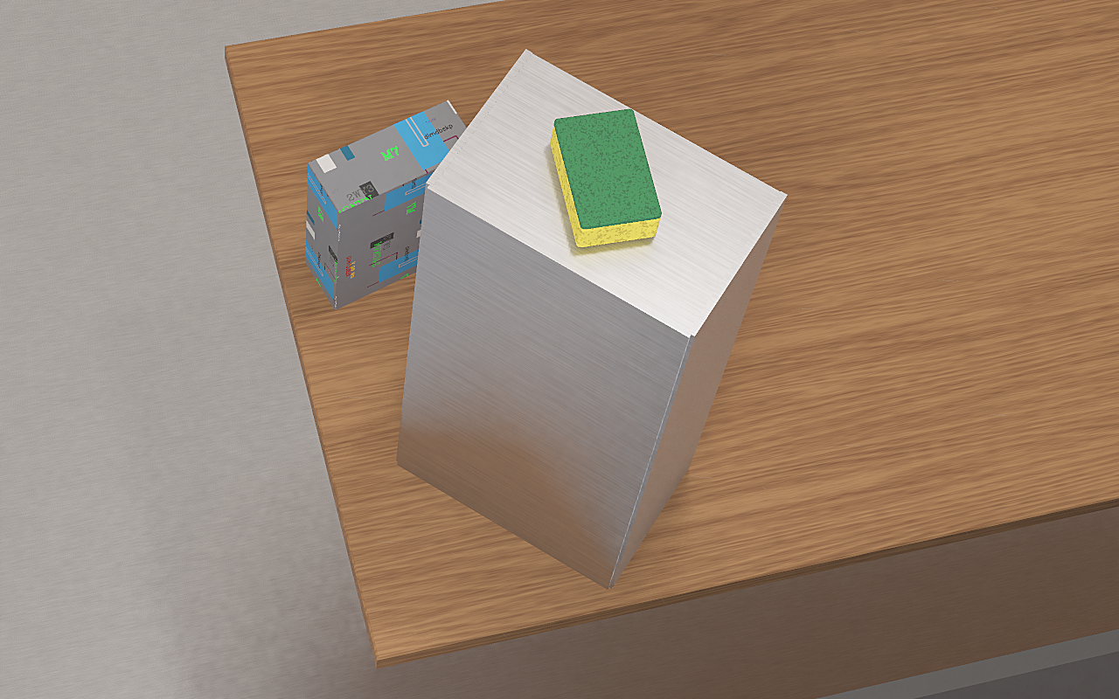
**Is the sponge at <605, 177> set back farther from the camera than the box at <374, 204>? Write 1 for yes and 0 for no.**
0

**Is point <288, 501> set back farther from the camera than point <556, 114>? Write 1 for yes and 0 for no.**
1

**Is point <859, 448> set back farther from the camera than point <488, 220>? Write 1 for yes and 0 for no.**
1

